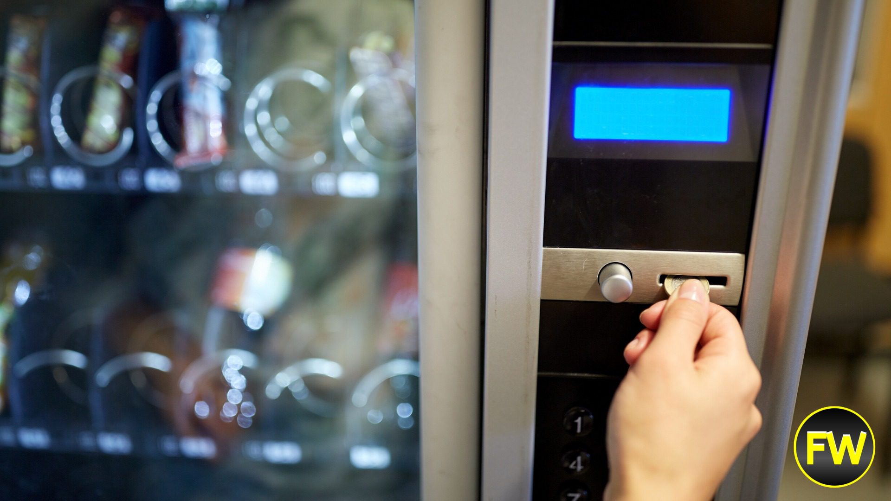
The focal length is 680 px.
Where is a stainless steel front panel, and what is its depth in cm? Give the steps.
Pixel: (643, 272)
Edges: (542, 272), (743, 272)
Size in the image = 743 - 542 = 201 px
Real size ~ 12.0 cm
Distance from the camera = focal length * real size / size in the image = 680 * 12.0 / 201 = 40.6 cm
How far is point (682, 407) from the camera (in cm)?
36.1
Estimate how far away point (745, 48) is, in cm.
37.9
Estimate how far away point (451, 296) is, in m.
0.429
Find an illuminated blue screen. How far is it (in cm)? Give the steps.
Pixel: (651, 113)
Edges: (575, 113), (728, 115)
Size in the image = sqrt((728 - 575)**2 + (115 - 113)**2) = 153 px
Real size ~ 8.8 cm
Distance from the camera = focal length * real size / size in the image = 680 * 8.8 / 153 = 39.1 cm
